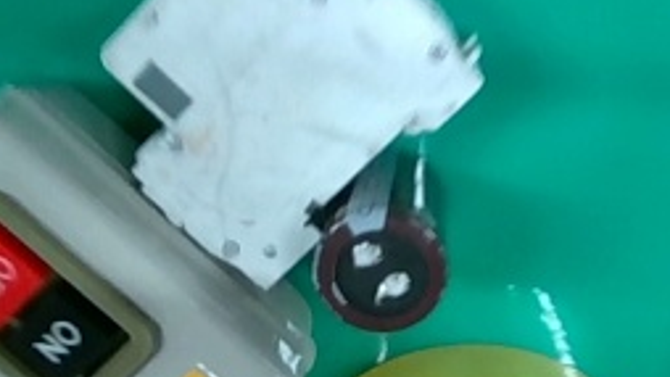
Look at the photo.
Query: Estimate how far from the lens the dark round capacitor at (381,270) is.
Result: 9.0 inches.
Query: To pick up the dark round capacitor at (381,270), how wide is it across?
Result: 1.1 inches.
